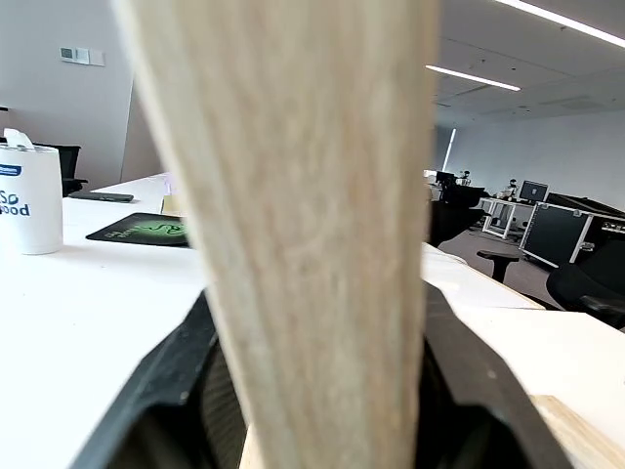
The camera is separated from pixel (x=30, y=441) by 202 millimetres.
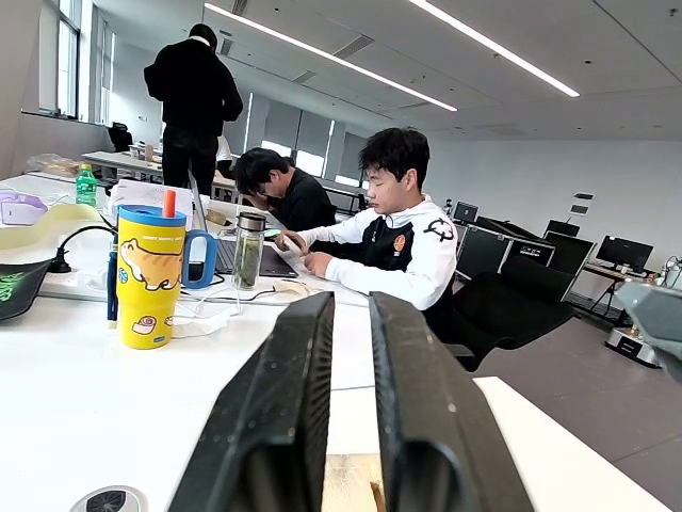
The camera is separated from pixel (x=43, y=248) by 735 millimetres.
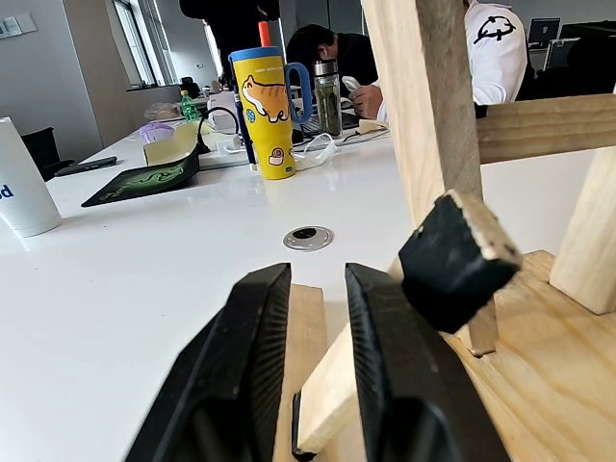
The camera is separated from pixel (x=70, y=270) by 348 millimetres.
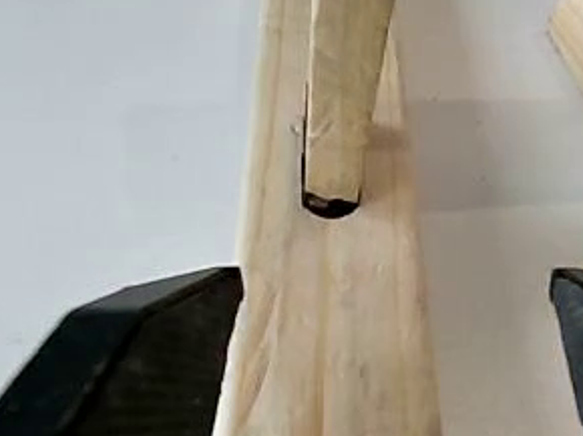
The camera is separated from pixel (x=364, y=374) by 107 millimetres.
